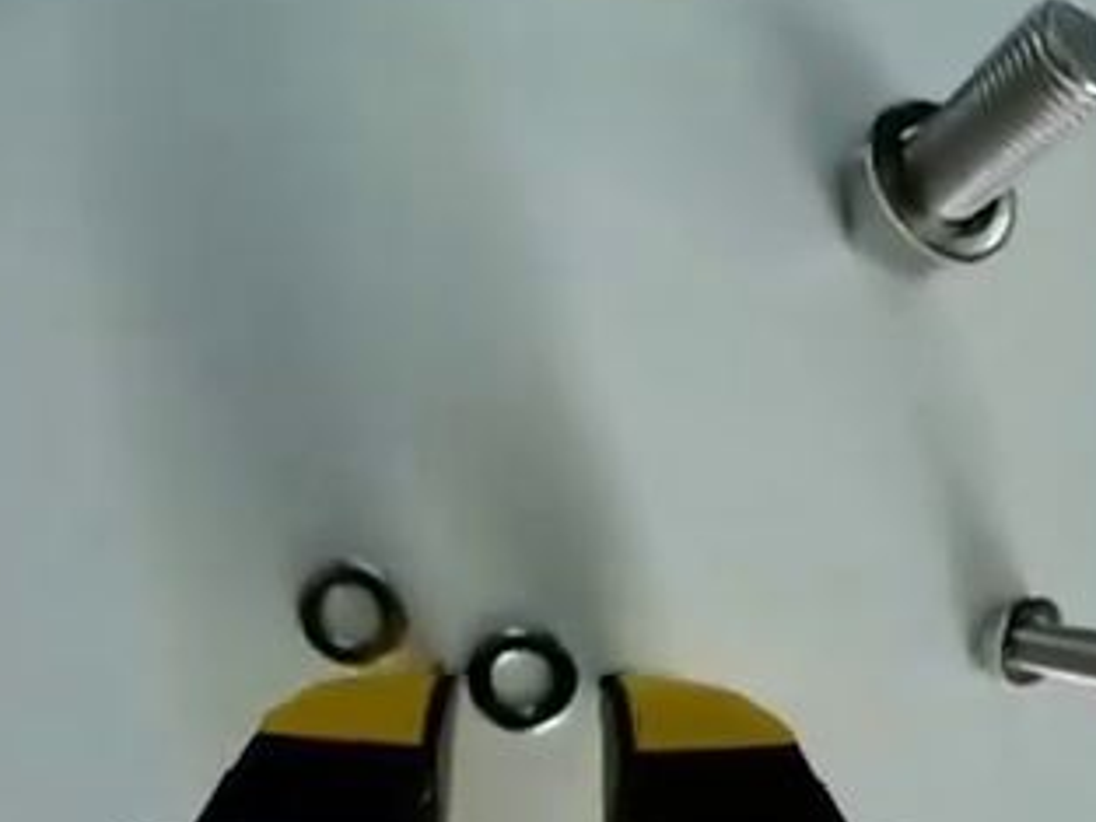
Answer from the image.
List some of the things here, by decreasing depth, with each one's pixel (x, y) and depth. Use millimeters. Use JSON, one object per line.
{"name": "metal ring", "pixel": [337, 575], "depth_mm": 128}
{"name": "metal ring", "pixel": [495, 648], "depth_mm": 125}
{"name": "metal ring", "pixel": [975, 239], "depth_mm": 121}
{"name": "metal ring", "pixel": [1027, 613], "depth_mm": 116}

